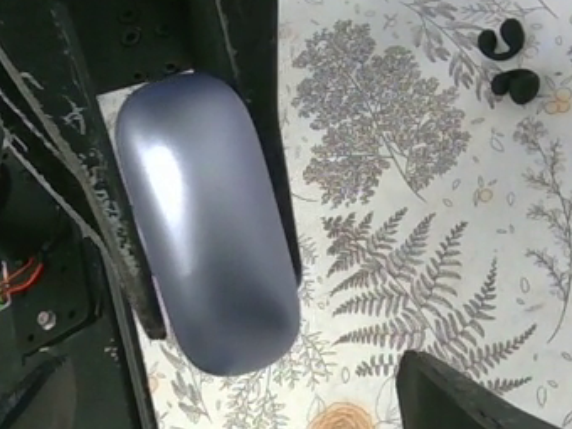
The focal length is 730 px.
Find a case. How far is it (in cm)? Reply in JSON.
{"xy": [206, 221], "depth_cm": 13.2}
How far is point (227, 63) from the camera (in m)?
0.160
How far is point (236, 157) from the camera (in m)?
0.133
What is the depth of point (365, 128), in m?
0.468
